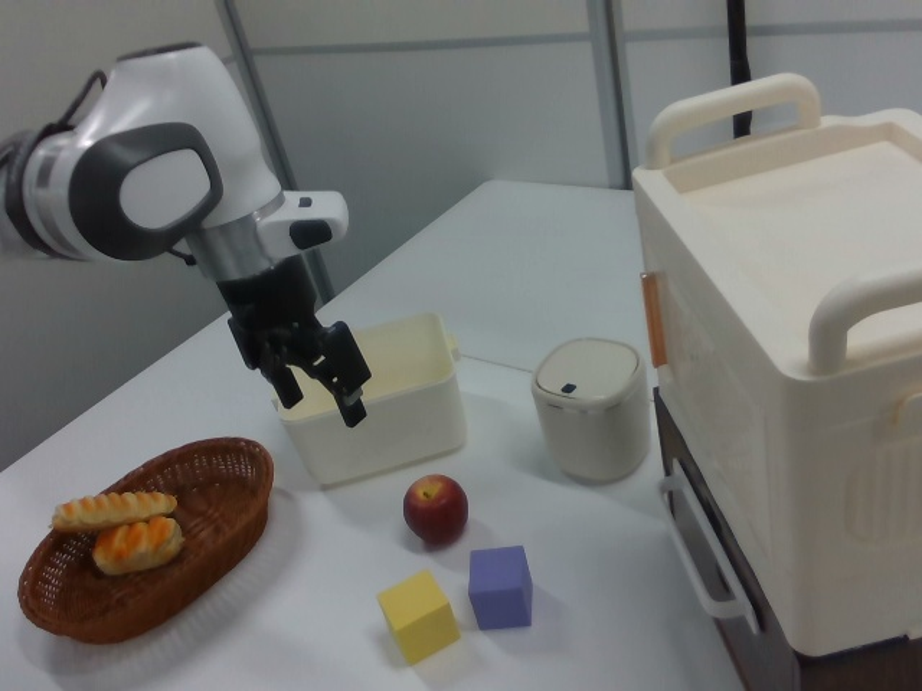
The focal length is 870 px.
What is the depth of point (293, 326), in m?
0.75
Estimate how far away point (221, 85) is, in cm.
65.6
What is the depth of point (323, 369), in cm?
76.5
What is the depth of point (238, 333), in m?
0.82
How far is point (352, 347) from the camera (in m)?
0.75
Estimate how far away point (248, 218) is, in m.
0.69
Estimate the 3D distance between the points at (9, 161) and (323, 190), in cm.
23.9
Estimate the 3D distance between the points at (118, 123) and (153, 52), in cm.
6.4
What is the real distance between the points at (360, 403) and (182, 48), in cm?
32.7
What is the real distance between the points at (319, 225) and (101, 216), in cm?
17.1
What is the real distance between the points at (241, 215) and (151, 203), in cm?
9.1
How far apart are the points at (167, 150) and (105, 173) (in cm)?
4.6
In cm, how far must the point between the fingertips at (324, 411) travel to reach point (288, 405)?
4.4
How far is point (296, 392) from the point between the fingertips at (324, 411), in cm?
4.5
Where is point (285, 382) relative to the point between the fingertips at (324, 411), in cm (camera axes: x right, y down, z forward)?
-4.0, -2.7, 1.5
